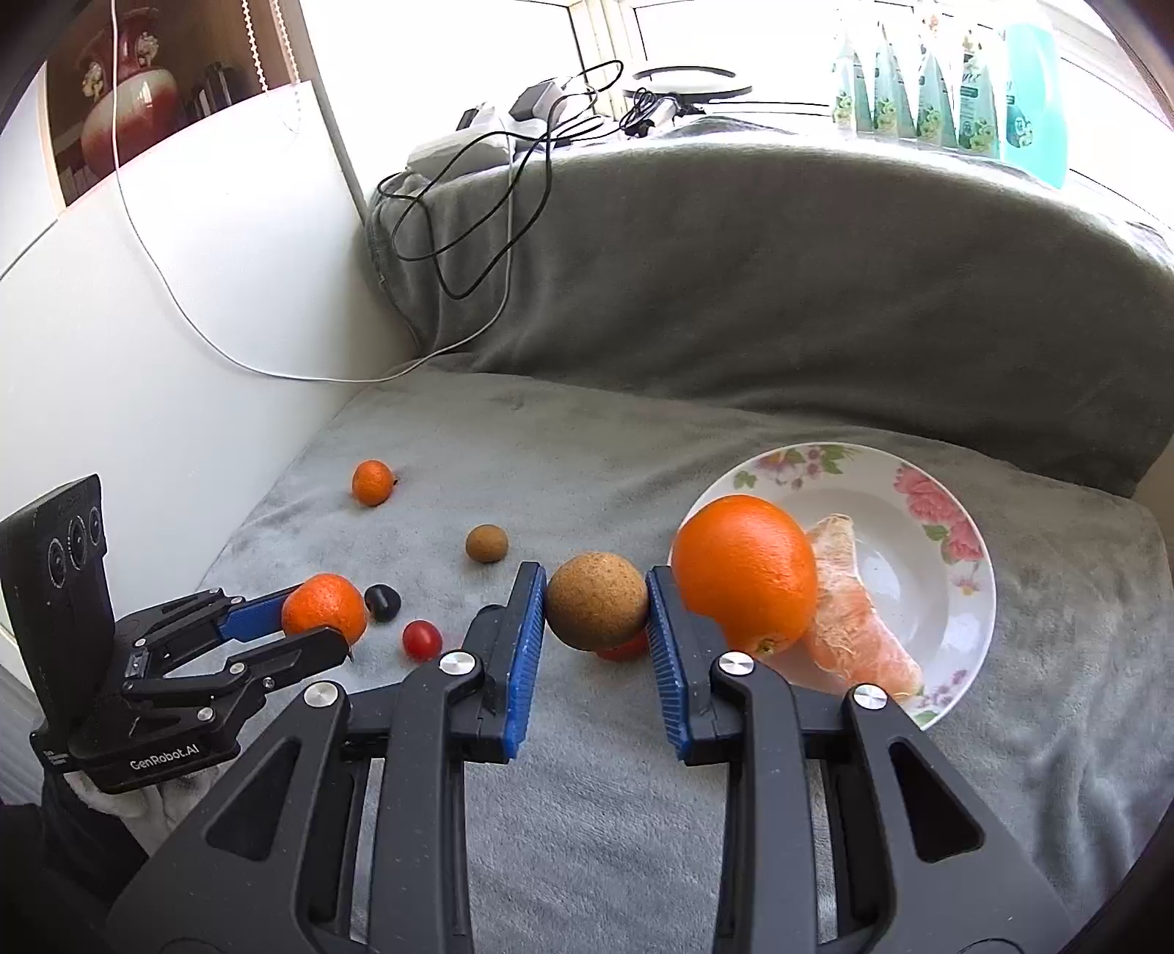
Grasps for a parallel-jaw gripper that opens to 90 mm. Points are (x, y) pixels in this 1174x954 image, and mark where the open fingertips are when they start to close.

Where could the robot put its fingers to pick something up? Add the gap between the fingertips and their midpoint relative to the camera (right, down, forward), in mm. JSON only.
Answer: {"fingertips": [[349, 508], [402, 466]], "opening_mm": 57, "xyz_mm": [-177, 20, 344]}

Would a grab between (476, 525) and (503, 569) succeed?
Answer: Yes

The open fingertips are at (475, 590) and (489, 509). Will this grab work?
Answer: Yes

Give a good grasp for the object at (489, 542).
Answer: [[484, 517], [487, 582]]

